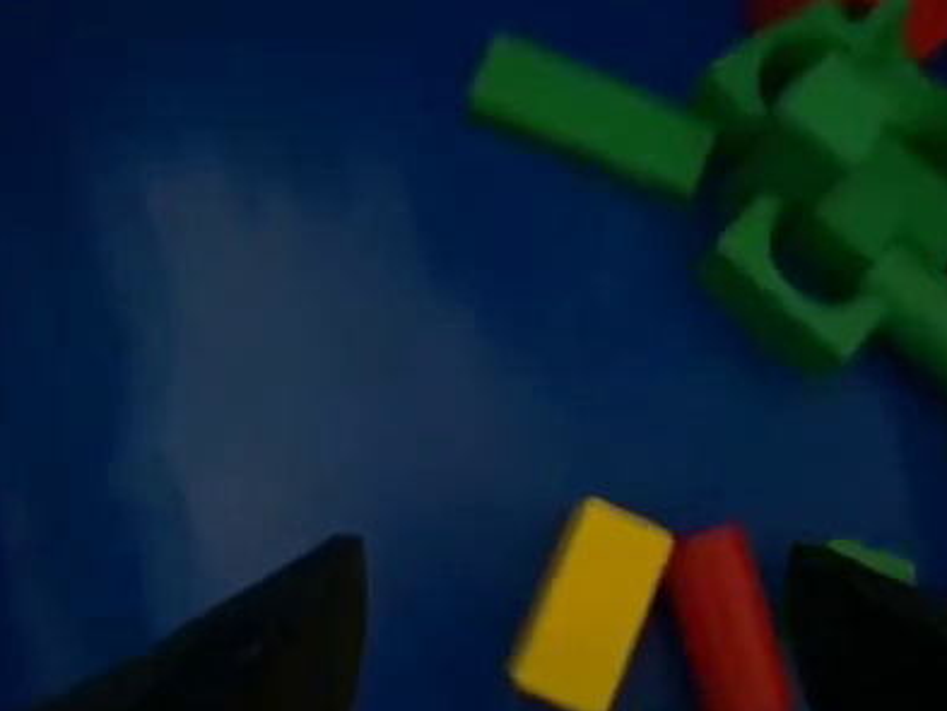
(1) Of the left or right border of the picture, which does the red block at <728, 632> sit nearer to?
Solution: Right
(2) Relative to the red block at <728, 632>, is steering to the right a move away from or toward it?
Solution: Toward
